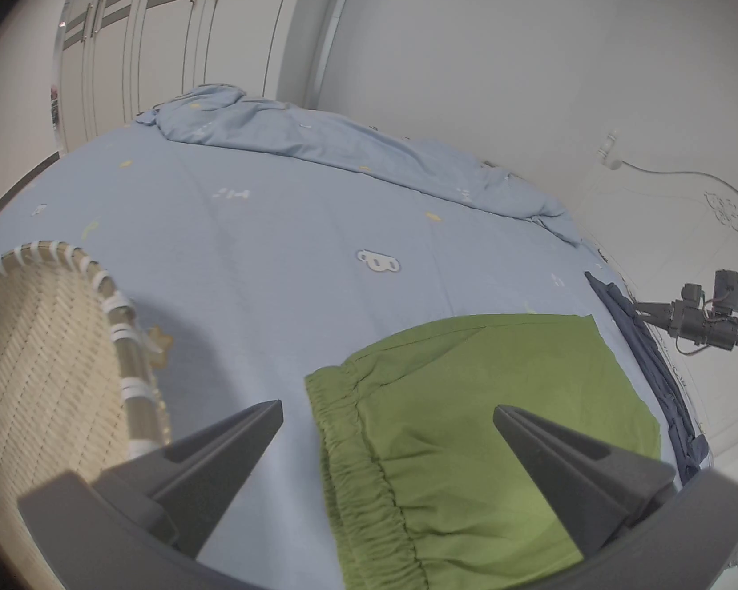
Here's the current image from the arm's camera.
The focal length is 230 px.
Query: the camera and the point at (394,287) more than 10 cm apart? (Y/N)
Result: Y.
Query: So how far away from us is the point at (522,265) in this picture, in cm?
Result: 37.6
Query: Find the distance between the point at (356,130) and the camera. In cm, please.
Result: 46.7
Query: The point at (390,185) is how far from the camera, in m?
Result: 0.432
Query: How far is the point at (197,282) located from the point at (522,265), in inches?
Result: 19.1
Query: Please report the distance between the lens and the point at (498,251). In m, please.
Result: 0.379
